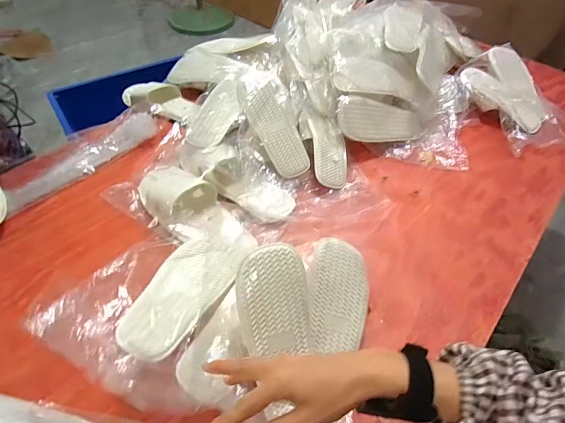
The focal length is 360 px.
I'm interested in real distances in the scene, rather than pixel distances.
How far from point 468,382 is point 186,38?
2416mm

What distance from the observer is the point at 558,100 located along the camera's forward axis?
3.300 feet

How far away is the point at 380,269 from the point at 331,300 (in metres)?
0.147

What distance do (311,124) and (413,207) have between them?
0.899 feet

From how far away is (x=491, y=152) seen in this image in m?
0.839

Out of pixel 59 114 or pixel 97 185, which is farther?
pixel 59 114

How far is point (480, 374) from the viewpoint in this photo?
30.4cm

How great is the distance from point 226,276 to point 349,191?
330 millimetres

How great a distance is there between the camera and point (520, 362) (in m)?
0.310

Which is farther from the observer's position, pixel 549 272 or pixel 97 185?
pixel 549 272

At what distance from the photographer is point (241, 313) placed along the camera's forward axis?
1.528 feet

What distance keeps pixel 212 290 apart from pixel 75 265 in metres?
0.288

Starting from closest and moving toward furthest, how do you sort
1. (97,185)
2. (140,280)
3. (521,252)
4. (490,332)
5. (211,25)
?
(140,280), (490,332), (521,252), (97,185), (211,25)

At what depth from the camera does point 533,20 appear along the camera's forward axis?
1.510 meters

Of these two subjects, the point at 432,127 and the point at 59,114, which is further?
the point at 59,114

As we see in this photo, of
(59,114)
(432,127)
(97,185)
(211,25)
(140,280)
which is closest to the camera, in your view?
(140,280)

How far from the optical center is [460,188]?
0.779 metres

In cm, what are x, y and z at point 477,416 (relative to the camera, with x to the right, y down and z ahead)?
(15.6, 16.5, 28.7)

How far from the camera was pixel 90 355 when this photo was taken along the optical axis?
0.386m

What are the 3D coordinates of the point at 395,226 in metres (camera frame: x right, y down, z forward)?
(0.219, 0.030, 0.700)

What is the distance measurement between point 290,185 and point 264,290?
0.980 feet

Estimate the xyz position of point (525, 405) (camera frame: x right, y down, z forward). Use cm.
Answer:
(19.0, 15.2, 27.8)

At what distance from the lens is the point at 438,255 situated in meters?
0.664
